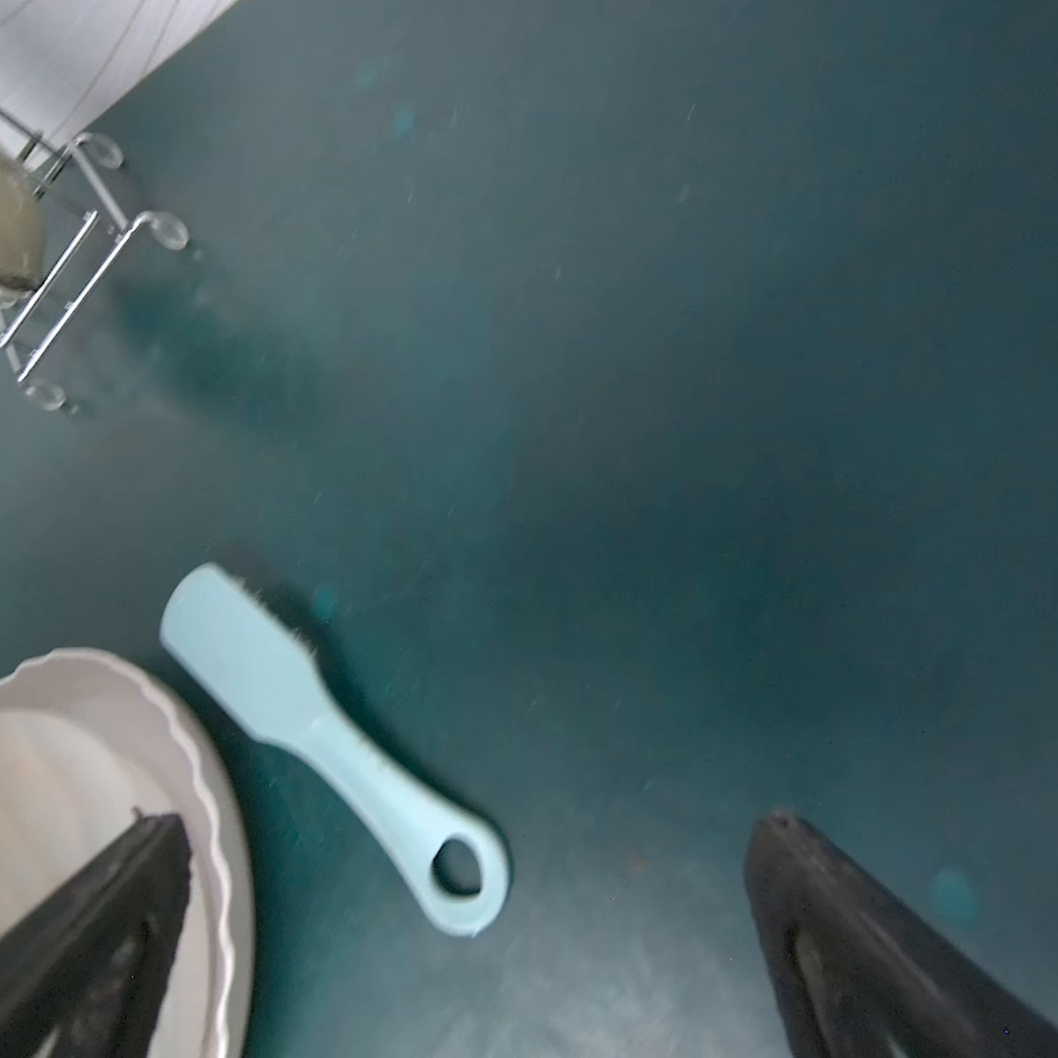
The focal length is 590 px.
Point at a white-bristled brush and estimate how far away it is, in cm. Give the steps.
Location: (229, 641)
Edge pixels: (179, 585), (498, 913)
Span in pixels = sqrt((498 - 179)^2 + (913 - 585)^2) = 458 px
Actual span ≈ 17.1 cm
Distance from the camera = focal length * actual span / span in pixels = 590 * 17.1 / 458 = 22.0 cm
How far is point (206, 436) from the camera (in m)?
0.301
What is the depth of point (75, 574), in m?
0.317
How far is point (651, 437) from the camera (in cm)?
20.7
